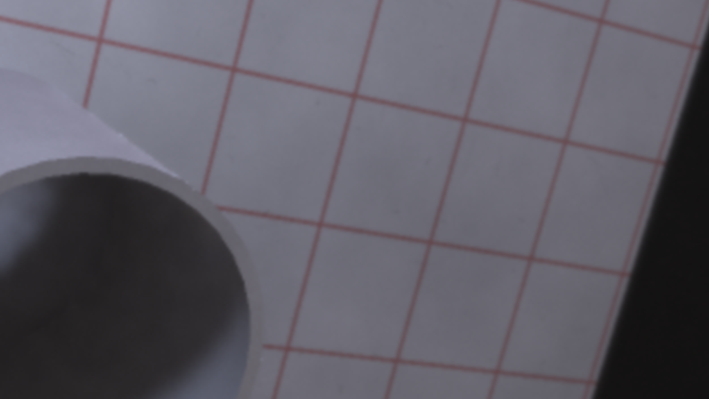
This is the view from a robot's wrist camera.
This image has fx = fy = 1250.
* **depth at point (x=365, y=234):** 369 millimeters
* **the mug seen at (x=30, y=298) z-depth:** 322 millimeters
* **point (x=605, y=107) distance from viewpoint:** 398 millimeters
